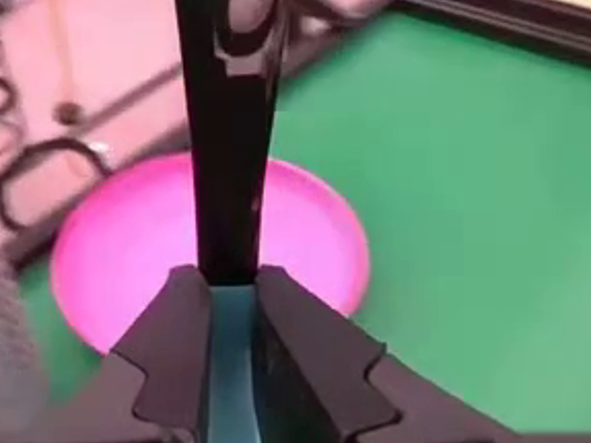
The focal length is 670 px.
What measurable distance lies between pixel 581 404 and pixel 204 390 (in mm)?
366

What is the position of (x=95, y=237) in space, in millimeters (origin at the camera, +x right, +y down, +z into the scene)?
(-138, 12, 446)

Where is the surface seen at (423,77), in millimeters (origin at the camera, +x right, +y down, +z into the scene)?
(111, -129, 621)

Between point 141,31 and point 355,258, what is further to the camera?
point 141,31

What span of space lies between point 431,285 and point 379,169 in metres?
0.12

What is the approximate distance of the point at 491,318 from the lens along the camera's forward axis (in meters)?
0.43

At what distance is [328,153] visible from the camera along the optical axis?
1.788 ft

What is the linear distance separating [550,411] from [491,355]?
41mm

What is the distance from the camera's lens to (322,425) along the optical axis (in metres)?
0.07

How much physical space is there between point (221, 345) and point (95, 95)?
2140mm

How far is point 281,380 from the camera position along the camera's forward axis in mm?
84

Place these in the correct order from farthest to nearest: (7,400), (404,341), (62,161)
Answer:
(62,161), (404,341), (7,400)

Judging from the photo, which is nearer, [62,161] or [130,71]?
[62,161]

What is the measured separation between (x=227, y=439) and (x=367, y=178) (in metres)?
0.43

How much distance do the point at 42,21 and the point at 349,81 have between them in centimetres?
222.0

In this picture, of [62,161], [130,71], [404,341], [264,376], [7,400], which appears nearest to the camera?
[264,376]

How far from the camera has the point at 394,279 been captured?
17.76 inches

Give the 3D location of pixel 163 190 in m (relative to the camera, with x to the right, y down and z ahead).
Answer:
(-0.097, -0.023, 0.483)

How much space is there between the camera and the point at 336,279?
42.8 cm

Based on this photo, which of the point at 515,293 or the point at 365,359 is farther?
the point at 515,293

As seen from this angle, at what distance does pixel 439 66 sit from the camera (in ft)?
2.07

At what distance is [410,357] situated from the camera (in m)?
0.41

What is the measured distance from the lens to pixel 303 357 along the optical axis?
0.255ft
